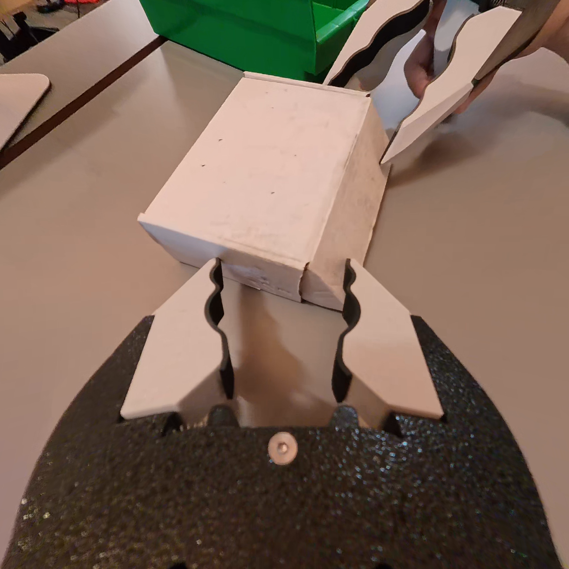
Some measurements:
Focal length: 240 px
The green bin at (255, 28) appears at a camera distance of 0.236 meters.
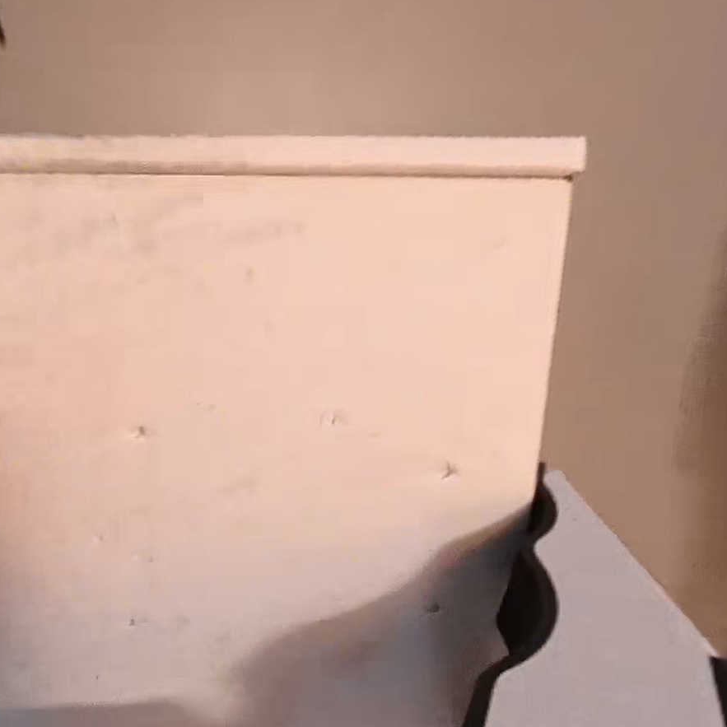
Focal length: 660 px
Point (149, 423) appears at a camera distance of 0.103 meters.
